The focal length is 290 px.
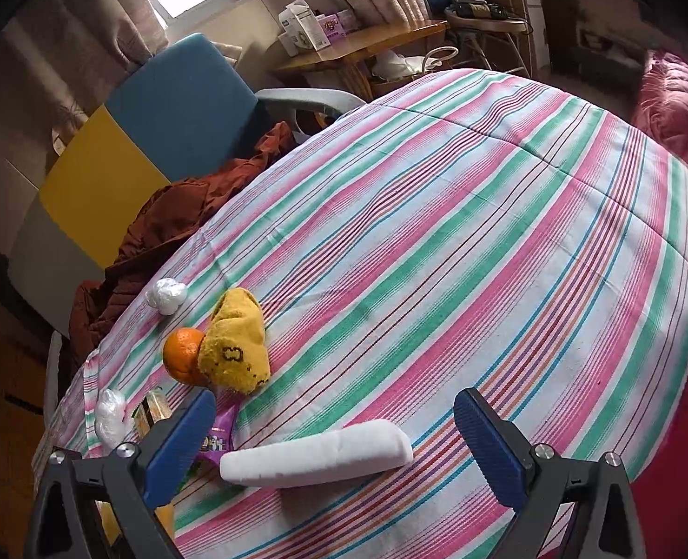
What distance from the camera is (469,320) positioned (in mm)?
172

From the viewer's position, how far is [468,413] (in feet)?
0.31

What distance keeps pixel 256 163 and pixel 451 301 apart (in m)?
0.43

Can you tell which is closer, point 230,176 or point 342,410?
point 342,410

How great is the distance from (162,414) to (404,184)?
1.036 feet

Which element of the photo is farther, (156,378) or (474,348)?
(156,378)

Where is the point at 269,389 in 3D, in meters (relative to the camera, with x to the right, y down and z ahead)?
(-0.056, 0.082, 0.198)

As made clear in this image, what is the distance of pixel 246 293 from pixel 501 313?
7.48 inches

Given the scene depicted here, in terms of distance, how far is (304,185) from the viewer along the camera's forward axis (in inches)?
12.74

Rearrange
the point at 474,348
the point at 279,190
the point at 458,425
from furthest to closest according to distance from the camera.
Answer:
the point at 279,190
the point at 474,348
the point at 458,425

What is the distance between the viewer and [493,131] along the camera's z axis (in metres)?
0.26

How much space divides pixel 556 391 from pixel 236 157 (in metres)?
0.92

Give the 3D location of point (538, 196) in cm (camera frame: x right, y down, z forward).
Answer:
(16.9, -7.6, 20.0)

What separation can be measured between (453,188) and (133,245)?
53.3 cm

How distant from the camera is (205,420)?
89 millimetres

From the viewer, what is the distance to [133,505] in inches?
1.35

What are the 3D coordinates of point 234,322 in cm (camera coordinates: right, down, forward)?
(-7.6, 2.9, 18.6)

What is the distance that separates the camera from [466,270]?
192 millimetres

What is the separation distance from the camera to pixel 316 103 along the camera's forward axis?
0.52 m

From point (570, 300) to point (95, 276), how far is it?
1.12 m

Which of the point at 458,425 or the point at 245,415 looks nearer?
the point at 458,425

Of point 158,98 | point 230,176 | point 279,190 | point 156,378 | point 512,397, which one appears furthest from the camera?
point 158,98

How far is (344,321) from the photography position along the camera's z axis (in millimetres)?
207
